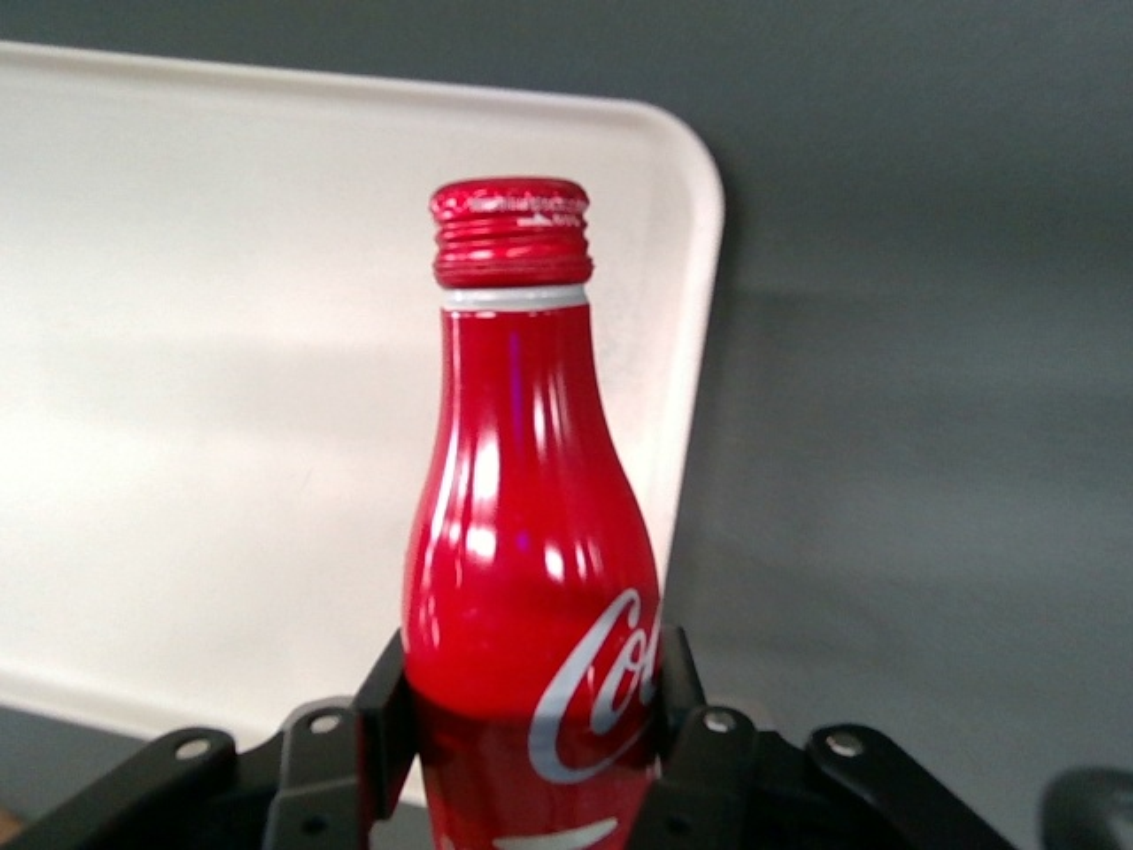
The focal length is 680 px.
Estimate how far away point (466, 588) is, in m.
0.110
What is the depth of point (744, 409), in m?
0.240
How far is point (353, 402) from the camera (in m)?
0.255
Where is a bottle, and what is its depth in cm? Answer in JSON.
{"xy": [533, 601], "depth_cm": 10.8}
